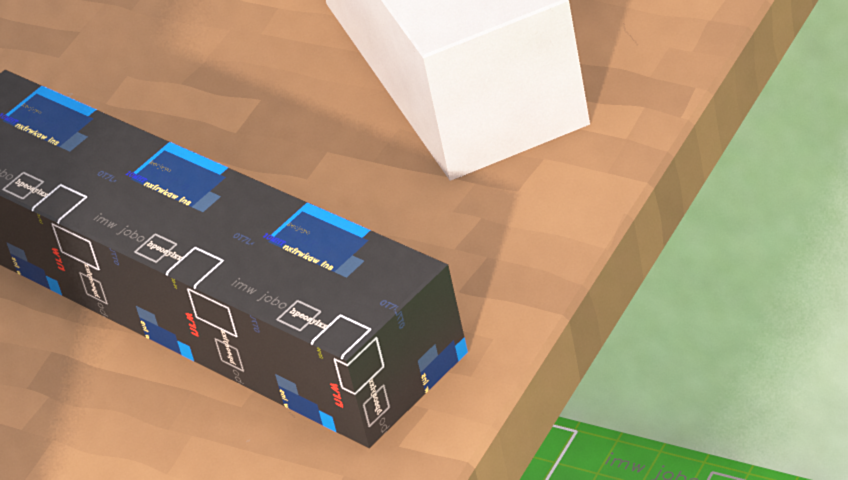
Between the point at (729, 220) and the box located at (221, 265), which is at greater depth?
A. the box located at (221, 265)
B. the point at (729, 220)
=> B. the point at (729, 220)
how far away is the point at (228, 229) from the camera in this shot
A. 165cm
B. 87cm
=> B. 87cm
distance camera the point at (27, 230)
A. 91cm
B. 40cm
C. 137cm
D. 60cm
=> A. 91cm
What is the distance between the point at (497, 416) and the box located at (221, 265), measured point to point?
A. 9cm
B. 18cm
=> A. 9cm
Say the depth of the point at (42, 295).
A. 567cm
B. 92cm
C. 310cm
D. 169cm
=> B. 92cm
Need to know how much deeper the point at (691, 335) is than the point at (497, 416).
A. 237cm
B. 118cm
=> B. 118cm
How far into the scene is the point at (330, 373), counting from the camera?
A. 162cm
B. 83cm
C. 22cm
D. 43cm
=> B. 83cm
